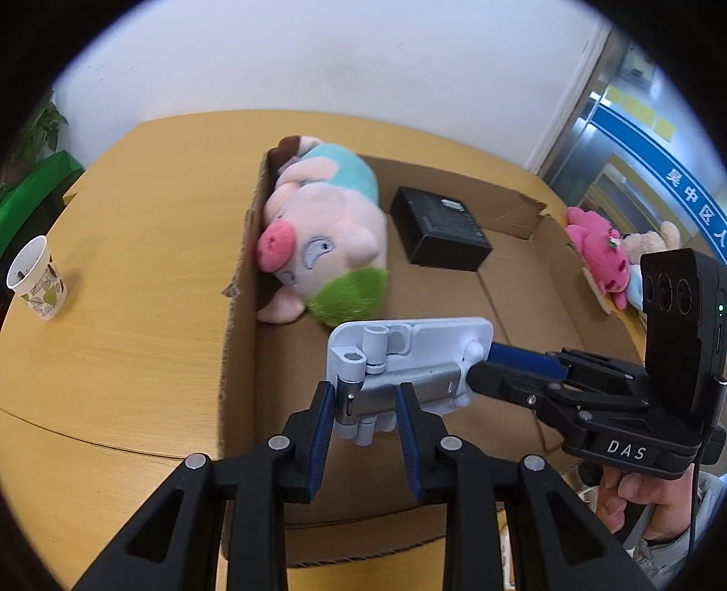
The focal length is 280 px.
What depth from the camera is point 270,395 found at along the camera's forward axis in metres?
0.187

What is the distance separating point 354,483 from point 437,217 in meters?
0.274

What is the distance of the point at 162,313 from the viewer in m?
0.200

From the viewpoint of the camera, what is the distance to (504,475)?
2.53 inches

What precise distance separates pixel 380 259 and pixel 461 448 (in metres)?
0.152

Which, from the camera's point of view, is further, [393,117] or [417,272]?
[393,117]

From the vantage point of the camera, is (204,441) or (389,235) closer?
(204,441)

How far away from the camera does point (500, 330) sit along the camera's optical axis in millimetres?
283

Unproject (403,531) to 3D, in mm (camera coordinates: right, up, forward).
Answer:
(27, -151, 151)

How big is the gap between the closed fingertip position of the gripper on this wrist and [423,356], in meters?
0.036

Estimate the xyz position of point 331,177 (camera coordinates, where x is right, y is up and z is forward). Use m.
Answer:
(-0.026, 0.107, 0.198)

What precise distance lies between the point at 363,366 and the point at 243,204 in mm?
284

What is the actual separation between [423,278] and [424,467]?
0.242 m

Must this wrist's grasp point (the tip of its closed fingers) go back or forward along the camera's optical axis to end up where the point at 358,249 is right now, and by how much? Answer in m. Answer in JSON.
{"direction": "forward", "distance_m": 0.047}

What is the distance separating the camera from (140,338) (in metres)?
0.182

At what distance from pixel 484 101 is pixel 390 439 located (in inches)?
35.16

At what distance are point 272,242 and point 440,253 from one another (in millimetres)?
187

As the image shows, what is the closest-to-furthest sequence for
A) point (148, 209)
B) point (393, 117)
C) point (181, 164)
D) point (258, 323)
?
point (258, 323), point (148, 209), point (181, 164), point (393, 117)

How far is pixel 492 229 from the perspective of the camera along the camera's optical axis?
399mm

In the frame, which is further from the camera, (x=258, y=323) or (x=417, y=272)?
(x=417, y=272)

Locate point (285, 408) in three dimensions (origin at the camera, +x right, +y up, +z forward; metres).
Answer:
(-0.057, -0.066, 0.185)

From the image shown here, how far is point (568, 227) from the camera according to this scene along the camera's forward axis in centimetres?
47.2

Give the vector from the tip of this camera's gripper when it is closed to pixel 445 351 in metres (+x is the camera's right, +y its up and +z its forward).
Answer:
(0.044, 0.015, 0.018)

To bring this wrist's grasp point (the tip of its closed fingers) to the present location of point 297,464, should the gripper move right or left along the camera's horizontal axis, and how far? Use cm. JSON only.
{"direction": "left", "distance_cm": 2.0}

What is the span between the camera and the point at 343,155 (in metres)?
0.219

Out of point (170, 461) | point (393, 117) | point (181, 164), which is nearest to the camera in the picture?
point (170, 461)

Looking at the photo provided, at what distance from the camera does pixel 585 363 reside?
5.20 inches
